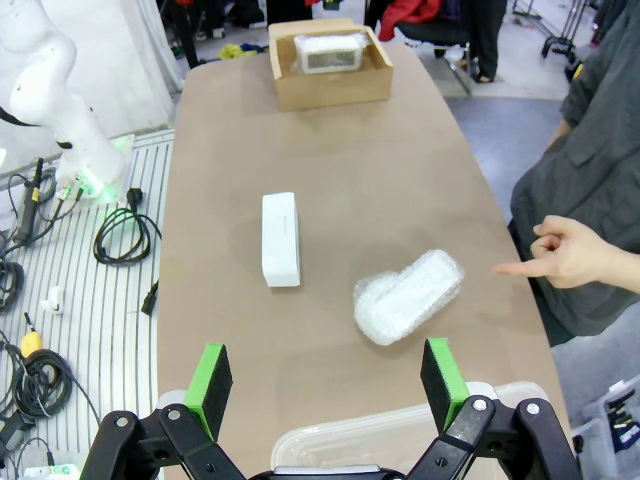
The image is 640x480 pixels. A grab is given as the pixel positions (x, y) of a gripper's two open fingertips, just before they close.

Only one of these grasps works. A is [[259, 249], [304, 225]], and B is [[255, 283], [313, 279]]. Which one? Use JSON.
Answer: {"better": "A", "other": "off_balance"}

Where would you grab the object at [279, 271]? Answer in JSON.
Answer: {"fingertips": [[259, 242], [305, 238]]}

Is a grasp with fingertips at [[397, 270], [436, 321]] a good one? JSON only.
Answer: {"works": true}

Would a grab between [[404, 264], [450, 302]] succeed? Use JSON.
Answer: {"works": true}

